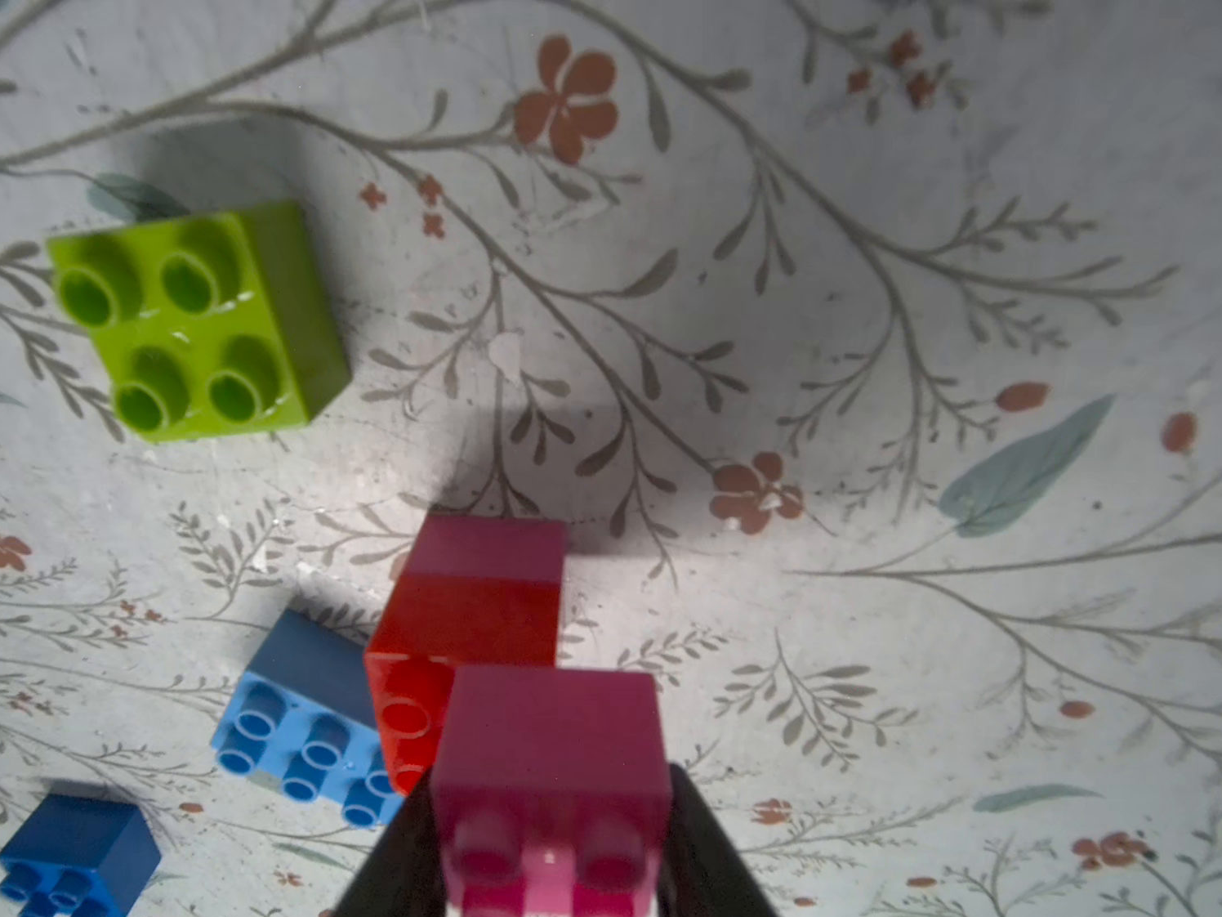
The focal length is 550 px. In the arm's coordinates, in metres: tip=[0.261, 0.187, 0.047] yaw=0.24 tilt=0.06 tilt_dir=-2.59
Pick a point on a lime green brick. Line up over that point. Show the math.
Lime green brick: pixel (198, 324)
Where the gripper would land: (565, 793)
Error right in the picture ≈ -0.058 m
Error up in the picture ≈ 0.070 m
Picture right, in the arm's axes = (cos(yaw), sin(yaw)) = (cos(0.24), sin(0.24)) = (0.971, 0.238)
Picture up, in the arm's axes = (-sin(yaw), cos(yaw)) = (-0.238, 0.971)
Move = error right * picture right + error up * picture up = -0.058 * (0.971, 0.238) + 0.070 * (-0.238, 0.971) = (-0.073, 0.054) m
New position = tip + move = (0.261, 0.187) + (-0.073, 0.054) = (0.188, 0.241) m
Length of the move = sqrt((-0.073)^2 + 0.054^2) = 0.091 m
Lined up already (within 0.02 m)? 0.091 >= 0.02, so no
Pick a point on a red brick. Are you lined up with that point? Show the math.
Red brick: pixel (470, 628)
Where the gripper would land: (565, 793)
Error right in the picture ≈ -0.018 m
Error up in the picture ≈ 0.021 m
Picture right, in the arm's axes = (cos(yaw), sin(yaw)) = (cos(0.24), sin(0.24)) = (0.971, 0.238)
Picture up, in the arm's axes = (-sin(yaw), cos(yaw)) = (-0.238, 0.971)
Move = error right * picture right + error up * picture up = -0.018 * (0.971, 0.238) + 0.021 * (-0.238, 0.971) = (-0.022, 0.016) m
New position = tip + move = (0.261, 0.187) + (-0.022, 0.016) = (0.239, 0.203) m
Length of the move = sqrt((-0.022)^2 + 0.016^2) = 0.027 m
Lined up (within 0.02 m)? 0.027 >= 0.02, so no
